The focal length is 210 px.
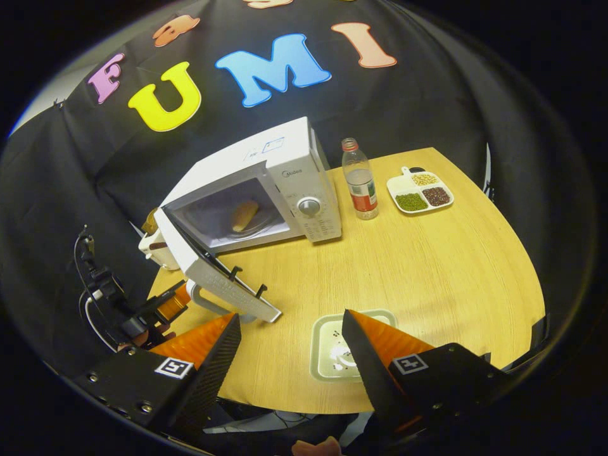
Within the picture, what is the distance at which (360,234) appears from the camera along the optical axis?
1.522 ft

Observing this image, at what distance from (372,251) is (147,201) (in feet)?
3.438

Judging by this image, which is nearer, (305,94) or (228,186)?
(228,186)

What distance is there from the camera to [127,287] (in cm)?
77.8

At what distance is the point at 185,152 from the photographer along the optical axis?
2.265 ft

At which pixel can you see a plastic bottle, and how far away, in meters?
(360,183), 0.405 meters

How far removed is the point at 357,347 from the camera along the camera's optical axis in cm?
10.7

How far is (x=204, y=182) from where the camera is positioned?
0.401 metres

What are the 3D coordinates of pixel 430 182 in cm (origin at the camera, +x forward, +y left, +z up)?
(46.3, -34.4, 14.1)

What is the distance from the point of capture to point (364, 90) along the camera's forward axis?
0.537 m

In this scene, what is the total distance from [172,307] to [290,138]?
435mm

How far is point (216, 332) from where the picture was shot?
4.20 inches

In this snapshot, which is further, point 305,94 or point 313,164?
point 305,94

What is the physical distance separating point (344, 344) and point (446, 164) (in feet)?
2.098

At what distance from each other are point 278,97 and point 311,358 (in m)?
0.829

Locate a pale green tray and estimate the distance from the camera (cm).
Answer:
(329, 348), 29.4 cm

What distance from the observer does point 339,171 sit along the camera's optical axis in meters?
0.692

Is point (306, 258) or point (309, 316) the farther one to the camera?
point (306, 258)

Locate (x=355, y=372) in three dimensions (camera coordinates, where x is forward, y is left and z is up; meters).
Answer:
(0.244, -0.090, -0.262)

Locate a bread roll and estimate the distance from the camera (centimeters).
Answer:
[244, 215], 56.6 centimeters
